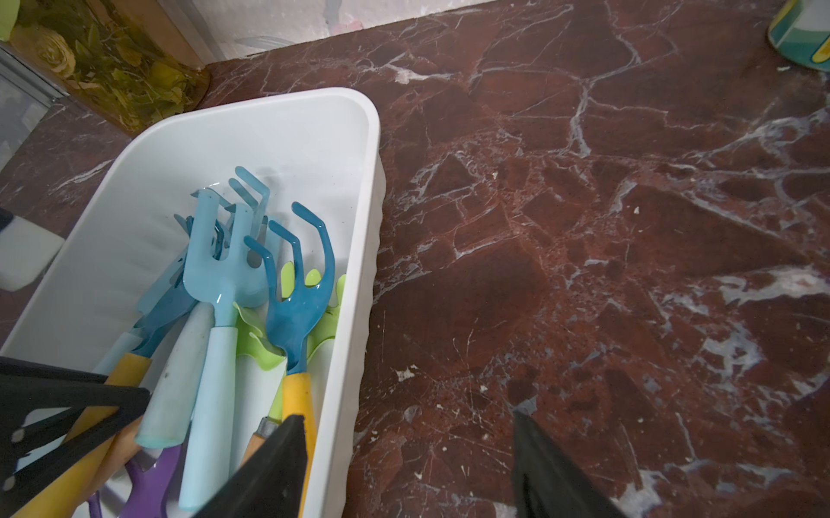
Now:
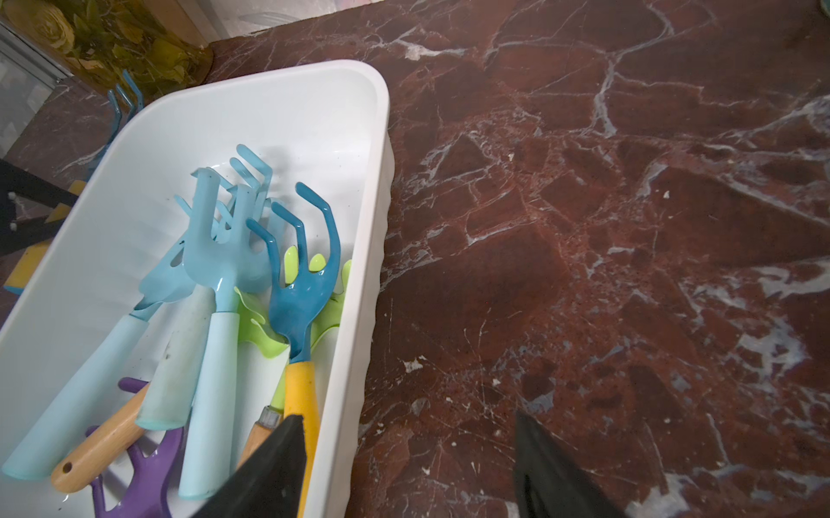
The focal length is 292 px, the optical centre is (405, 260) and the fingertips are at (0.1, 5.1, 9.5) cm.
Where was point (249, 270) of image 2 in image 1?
[247, 286]
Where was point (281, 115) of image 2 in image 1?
[278, 137]
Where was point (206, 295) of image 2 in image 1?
[205, 311]
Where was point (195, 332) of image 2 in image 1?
[194, 349]
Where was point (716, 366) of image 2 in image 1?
[683, 369]
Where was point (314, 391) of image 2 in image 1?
[310, 401]
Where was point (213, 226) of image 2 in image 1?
[212, 244]
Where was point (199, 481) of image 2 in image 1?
[198, 492]
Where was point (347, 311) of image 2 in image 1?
[342, 323]
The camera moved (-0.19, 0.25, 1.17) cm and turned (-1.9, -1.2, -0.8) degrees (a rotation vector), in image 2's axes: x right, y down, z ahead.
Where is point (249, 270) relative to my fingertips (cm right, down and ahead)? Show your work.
In image 1: (247, 286)
Lens distortion: small
Corrected for the turn = (247, 286) rotated by (1.9, 1.2, 0.8) degrees = (255, 274)
Shift in x = 255 - 249 = 6 px, too small to triangulate
Depth by eye ≈ 21.3 cm
Right of the camera = (x - centre x) × depth / focal length = (249 - 405) × 21.3 / 292 = -11.4 cm
Down from the camera = (y - centre y) × depth / focal length = (270 - 260) × 21.3 / 292 = 0.7 cm
Offset = (right, down, depth) - fingertips = (-11.4, 0.7, 21.3) - (0.1, 5.1, 9.5) = (-11.5, -4.4, 11.8) cm
Would the fingertips close on that exact spot? no
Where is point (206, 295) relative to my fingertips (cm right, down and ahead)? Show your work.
In image 1: (205, 311)
Lens distortion: small
Corrected for the turn = (205, 311) rotated by (1.9, 1.2, 0.8) degrees = (214, 298)
Shift in x = 214 - 206 = 8 px, too small to triangulate
Depth by eye ≈ 21.1 cm
Right of the camera ≈ -14.4 cm
Down from the camera ≈ 2.3 cm
Offset = (right, down, depth) - fingertips = (-14.4, 2.3, 21.1) - (0.1, 5.1, 9.5) = (-14.5, -2.8, 11.6) cm
Would the fingertips close on that exact spot? no
